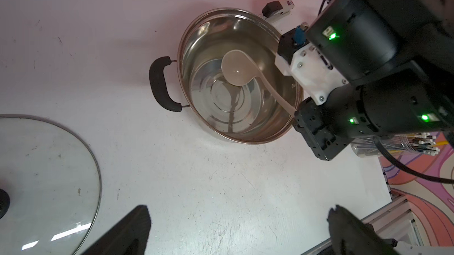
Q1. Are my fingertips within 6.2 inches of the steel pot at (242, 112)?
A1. no

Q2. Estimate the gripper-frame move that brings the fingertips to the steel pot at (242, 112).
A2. right by 0.2 inches, then down by 4.8 inches, then forward by 13.7 inches

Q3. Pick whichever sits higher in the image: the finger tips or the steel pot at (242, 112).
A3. the steel pot at (242, 112)

